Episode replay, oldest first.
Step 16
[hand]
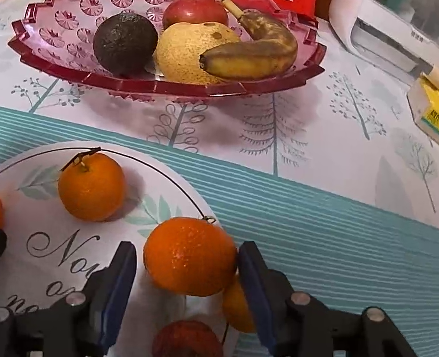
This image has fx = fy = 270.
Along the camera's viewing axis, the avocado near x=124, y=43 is 18.6 centimeters out.
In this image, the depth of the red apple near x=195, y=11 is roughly 21.4 centimeters.
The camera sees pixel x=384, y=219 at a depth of 20.0 centimeters.
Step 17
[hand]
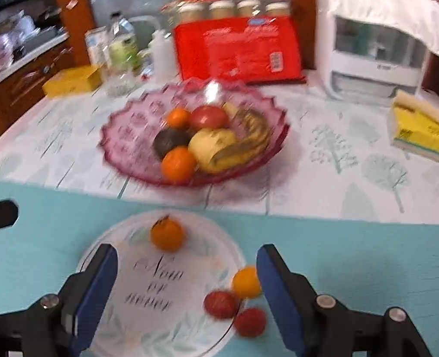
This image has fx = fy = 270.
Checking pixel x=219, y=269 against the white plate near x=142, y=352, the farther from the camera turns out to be pixel x=219, y=269.
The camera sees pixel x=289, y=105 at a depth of 52.5 centimeters.
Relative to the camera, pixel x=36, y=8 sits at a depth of 155.2 centimeters.
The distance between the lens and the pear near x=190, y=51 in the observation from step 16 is 17.2 centimeters.
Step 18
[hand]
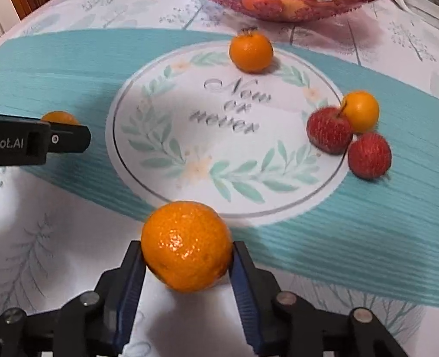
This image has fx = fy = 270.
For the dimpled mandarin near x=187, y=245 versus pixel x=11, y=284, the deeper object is pixel x=11, y=284.
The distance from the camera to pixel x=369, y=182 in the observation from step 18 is 16.7 centimeters.
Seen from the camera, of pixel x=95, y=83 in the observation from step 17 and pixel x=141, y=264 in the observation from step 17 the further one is pixel x=95, y=83 in the observation from step 17.
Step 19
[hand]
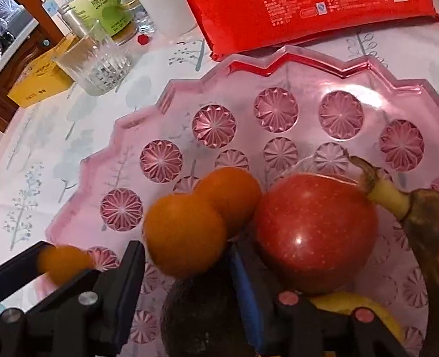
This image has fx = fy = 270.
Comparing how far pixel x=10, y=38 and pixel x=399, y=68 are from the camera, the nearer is pixel x=399, y=68.
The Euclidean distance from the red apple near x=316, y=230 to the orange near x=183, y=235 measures 5.8 centimeters.
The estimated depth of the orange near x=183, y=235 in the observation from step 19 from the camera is 11.5 centimeters.
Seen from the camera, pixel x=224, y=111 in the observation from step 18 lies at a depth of 20.3 centimeters.
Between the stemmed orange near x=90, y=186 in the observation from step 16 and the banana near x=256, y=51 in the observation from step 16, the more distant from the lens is the banana.
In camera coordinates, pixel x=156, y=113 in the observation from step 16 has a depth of 20.7 centimeters.
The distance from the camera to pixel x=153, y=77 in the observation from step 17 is 67.3 centimeters.
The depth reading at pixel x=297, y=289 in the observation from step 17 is 8.6 centimeters.
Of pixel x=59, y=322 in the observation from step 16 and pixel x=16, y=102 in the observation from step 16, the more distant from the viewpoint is pixel x=16, y=102 in the observation from step 16.
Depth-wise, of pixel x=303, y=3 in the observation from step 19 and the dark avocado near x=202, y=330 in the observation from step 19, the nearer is the dark avocado near x=202, y=330 in the observation from step 19.
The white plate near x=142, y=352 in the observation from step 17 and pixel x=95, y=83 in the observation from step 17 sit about 68.5 centimeters from each other.
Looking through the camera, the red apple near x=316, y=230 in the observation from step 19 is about 10.7 centimeters away.
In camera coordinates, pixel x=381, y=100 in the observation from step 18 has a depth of 21.4 centimeters.
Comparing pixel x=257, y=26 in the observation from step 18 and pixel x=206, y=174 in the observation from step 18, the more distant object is pixel x=257, y=26 in the observation from step 18.
